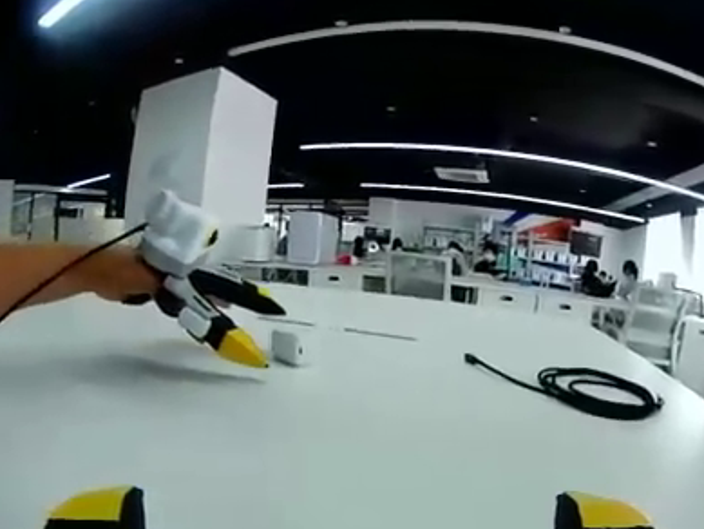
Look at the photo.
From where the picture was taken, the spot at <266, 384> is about 34.5cm away.
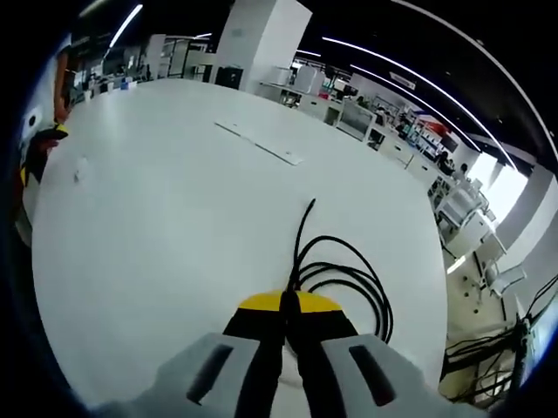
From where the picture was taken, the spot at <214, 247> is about 20.3cm away.
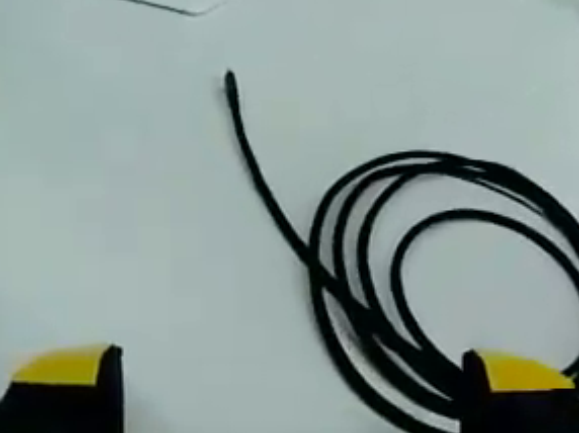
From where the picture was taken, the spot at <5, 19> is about 29.5cm away.
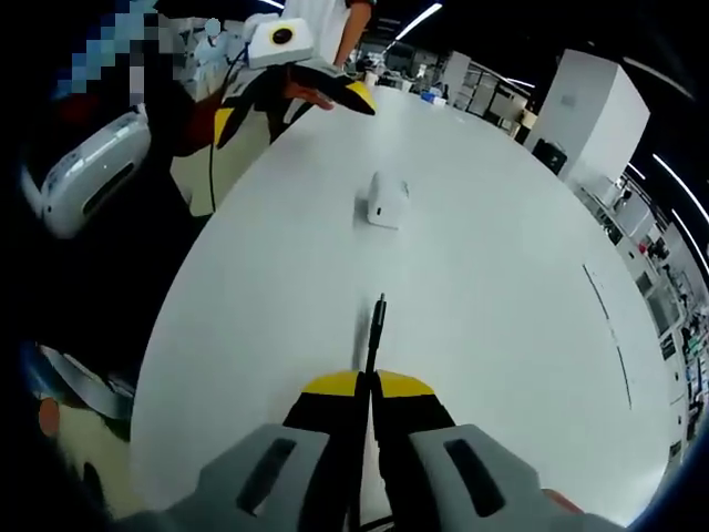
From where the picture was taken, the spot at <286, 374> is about 12.2cm away.
